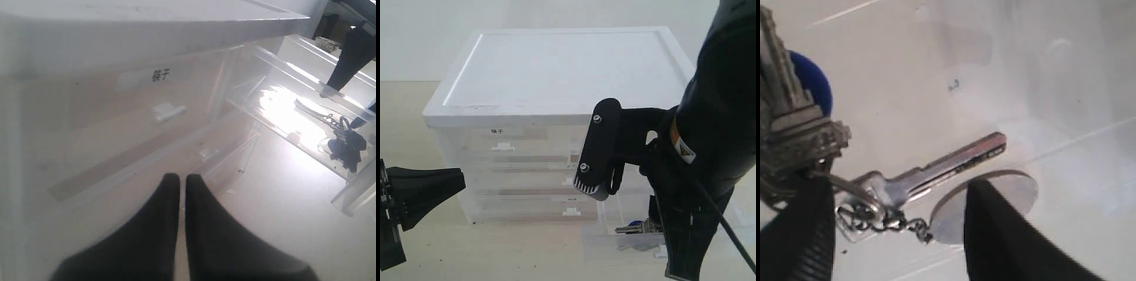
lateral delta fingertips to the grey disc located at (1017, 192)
8.8 cm to the right
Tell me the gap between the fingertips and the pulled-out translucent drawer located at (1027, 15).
21.6 cm
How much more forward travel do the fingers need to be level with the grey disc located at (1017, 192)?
19.5 cm
